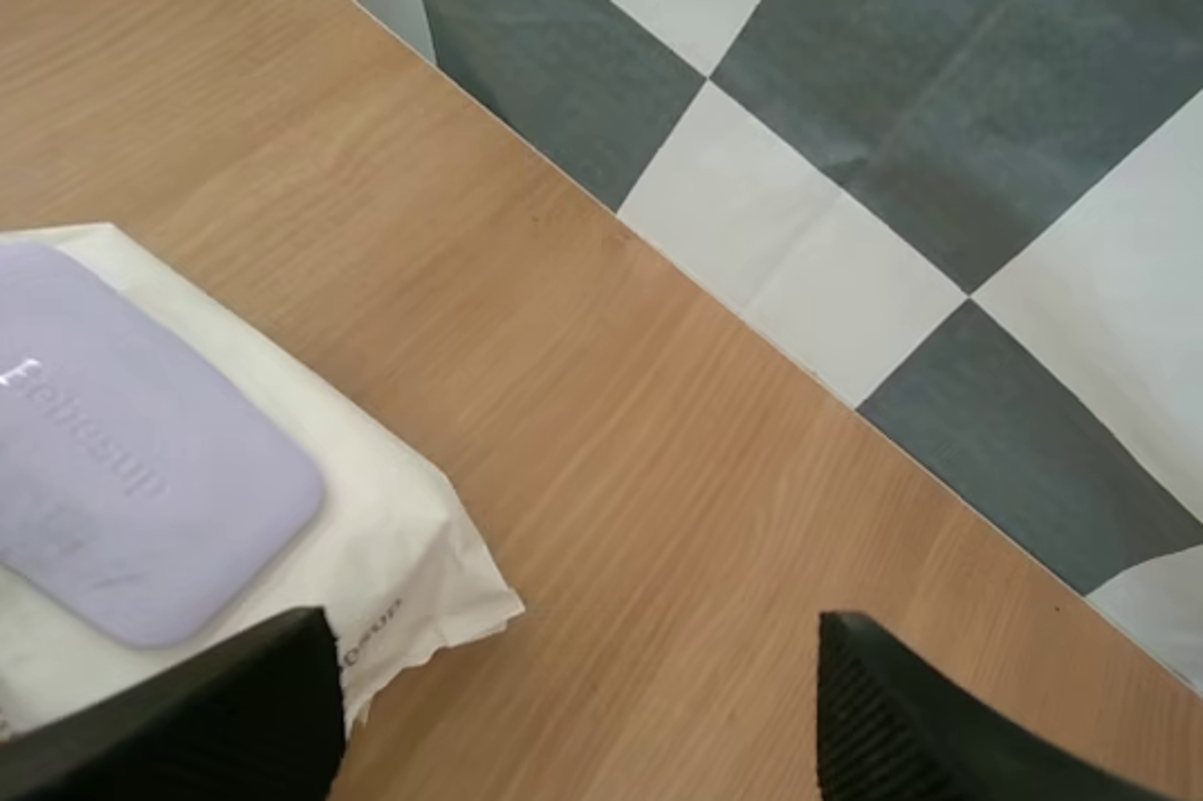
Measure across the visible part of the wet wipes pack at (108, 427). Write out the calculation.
Actual size ~ 7.1 cm
Endpoints: (7, 563), (176, 336)
Apparent size = sqrt((176 - 7)**2 + (563 - 336)**2) = 283 px
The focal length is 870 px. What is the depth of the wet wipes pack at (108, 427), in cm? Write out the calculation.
Depth = focal length * actual size / apparent size = 870 * 7.1 / 283 = 21.8 cm
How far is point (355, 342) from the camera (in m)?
0.35
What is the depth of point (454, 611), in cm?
27.8
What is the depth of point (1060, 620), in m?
0.43
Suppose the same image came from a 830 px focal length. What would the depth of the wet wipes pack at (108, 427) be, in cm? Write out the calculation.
Depth = focal length * actual size / apparent size = 830 * 7.1 / 283 = 20.8 cm
